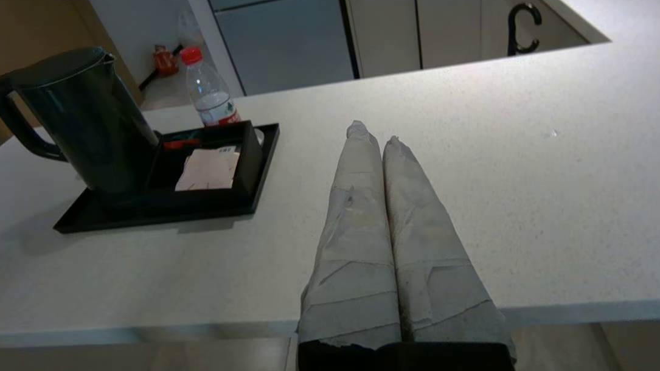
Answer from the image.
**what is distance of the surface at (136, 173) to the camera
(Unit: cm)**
Around 68 centimetres

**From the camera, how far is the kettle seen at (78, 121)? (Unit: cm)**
Around 60 centimetres

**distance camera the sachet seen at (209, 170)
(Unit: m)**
Around 0.61 metres

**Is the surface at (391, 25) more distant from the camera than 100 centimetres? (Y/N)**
Y

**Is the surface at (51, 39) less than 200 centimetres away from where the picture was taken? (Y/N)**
N

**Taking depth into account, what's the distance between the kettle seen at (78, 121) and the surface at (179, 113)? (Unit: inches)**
Around 15 inches

